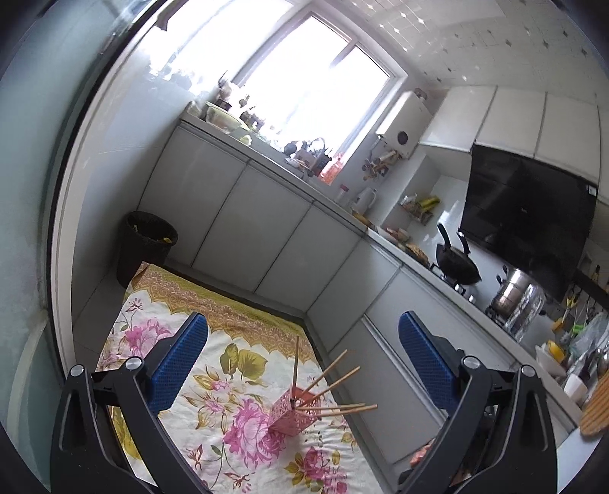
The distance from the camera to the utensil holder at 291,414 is 37.8 cm.
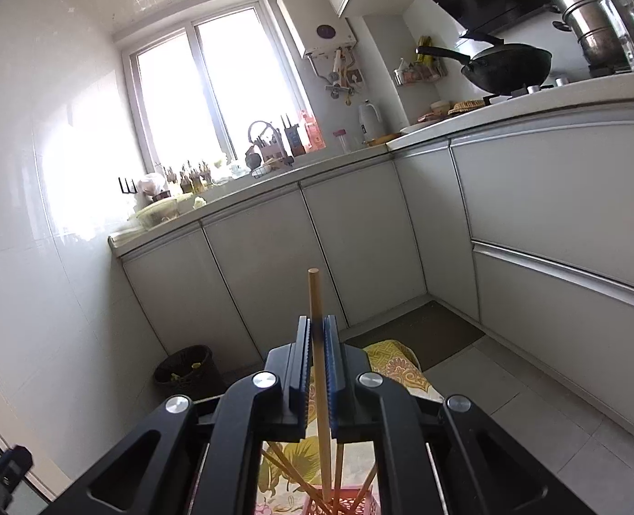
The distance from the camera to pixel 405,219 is 114.0 cm.
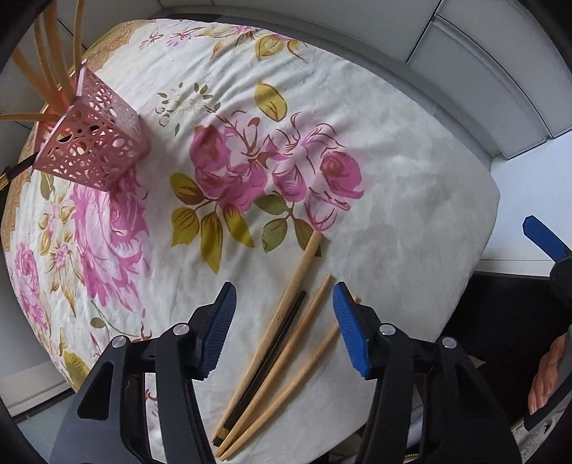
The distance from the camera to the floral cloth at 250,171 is 16.3 cm.
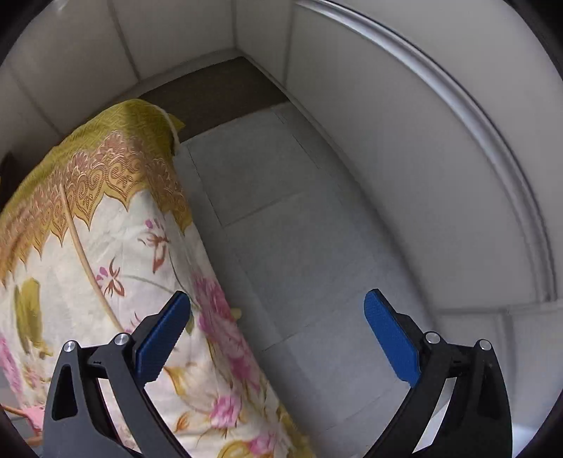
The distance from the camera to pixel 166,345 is 7.8 cm.
